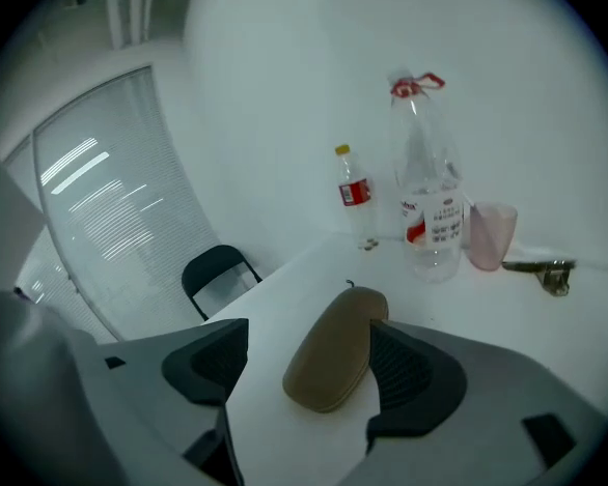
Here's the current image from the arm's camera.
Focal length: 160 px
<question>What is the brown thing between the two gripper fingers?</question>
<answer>A glasses case, by the look of it</answer>
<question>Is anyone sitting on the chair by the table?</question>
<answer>No, the chair is empty.</answer>
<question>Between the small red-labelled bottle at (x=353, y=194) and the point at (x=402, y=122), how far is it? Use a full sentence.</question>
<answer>Measured point to point, the point at (x=402, y=122) and the small red-labelled bottle at (x=353, y=194) are 7 in apart.</answer>
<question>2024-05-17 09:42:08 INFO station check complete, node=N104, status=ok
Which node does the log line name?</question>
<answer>The log line names node N104.</answer>
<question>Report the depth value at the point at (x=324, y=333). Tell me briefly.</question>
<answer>The point at (x=324, y=333) sits 7 in from the camera.</answer>
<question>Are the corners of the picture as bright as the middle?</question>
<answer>No, the corners fade to black around the rounded edge of the lens view.</answer>
